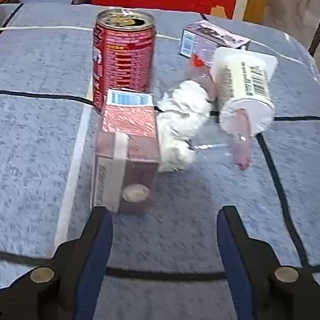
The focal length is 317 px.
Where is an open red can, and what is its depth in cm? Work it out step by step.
Pixel: (125, 60)
Edge pixels: (92, 59), (153, 59)
Apparent span = 153 − 92 = 61 px
Physical span ≈ 4.8 cm
Depth = focal length × physical span ÷ apparent span = 317 × 4.8 ÷ 61 = 24.9 cm
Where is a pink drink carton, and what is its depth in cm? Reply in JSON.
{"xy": [128, 152], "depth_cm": 17.2}
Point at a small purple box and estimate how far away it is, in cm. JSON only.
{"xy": [212, 37], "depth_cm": 35.1}
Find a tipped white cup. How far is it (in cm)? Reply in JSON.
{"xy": [245, 86], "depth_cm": 25.6}
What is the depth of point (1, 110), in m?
0.257
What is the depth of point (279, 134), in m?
0.285
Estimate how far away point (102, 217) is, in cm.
11.2
